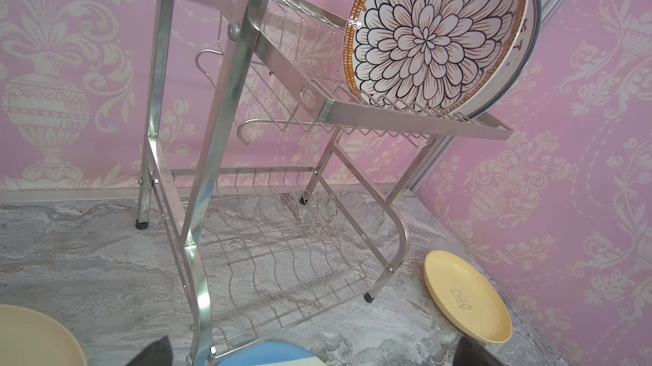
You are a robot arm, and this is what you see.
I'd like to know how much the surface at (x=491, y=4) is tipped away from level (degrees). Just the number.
76
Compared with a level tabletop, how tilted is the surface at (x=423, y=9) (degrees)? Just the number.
86
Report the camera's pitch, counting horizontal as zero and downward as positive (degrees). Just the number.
30
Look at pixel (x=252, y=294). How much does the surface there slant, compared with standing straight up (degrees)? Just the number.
90
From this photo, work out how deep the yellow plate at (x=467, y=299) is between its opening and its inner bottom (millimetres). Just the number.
20
